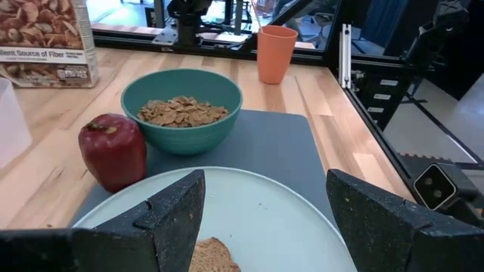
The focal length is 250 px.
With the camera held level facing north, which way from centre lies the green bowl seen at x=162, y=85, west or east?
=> West
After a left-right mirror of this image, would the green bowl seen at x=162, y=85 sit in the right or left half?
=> Right
